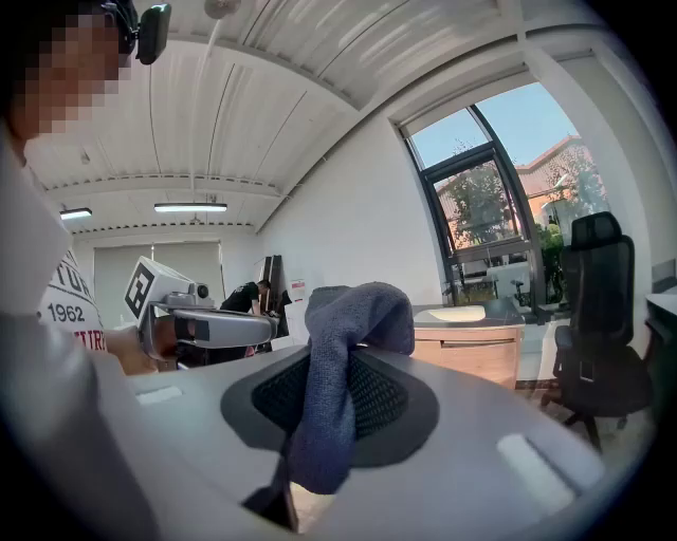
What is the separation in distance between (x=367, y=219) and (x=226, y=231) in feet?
12.819

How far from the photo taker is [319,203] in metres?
2.216

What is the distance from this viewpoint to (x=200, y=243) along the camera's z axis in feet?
11.092

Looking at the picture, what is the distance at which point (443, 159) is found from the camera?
1237mm

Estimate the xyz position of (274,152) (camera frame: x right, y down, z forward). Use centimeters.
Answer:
(-84.8, -160.5, 186.6)

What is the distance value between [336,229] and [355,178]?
0.669 metres

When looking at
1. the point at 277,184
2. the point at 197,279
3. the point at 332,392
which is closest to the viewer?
the point at 332,392

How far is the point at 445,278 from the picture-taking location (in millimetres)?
1282

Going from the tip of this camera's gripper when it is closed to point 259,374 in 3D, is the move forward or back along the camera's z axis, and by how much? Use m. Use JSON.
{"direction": "back", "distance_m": 0.045}

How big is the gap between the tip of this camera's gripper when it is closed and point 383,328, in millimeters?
43

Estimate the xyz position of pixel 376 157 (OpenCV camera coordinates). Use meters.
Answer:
(0.429, -1.157, 1.463)

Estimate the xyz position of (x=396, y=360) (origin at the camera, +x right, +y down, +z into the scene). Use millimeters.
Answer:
(34, 52, 78)

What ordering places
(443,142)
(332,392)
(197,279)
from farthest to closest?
1. (197,279)
2. (443,142)
3. (332,392)

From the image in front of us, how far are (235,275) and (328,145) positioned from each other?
365.9cm

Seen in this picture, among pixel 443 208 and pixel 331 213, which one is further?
pixel 331 213

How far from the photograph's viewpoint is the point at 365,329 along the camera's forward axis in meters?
0.097

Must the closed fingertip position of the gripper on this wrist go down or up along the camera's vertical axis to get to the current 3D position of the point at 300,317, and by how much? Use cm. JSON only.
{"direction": "down", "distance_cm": 60.9}

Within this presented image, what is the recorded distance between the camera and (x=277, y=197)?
2.762 meters

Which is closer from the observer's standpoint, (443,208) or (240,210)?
(443,208)

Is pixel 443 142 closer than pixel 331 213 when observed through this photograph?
Yes

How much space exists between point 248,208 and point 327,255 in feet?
8.062

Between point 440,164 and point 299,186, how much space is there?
7.154 ft

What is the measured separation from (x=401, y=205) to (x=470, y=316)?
1.051 meters

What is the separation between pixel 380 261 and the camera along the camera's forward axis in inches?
61.74

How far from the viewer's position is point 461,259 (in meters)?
1.215

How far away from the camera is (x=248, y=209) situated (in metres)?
3.276

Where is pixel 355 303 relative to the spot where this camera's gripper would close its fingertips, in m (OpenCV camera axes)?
(0.020, -0.029, -0.005)
